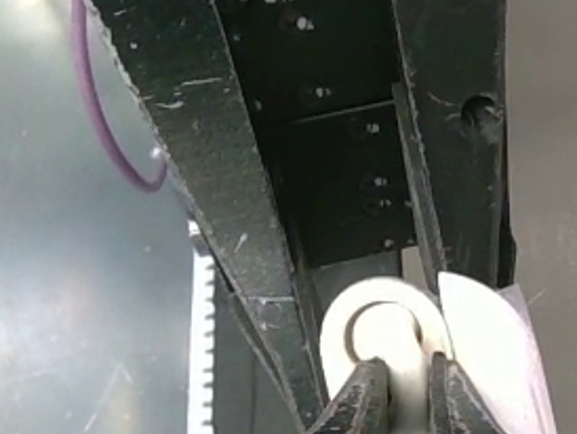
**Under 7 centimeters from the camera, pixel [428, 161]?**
No

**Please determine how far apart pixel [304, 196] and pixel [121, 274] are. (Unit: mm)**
365 millimeters

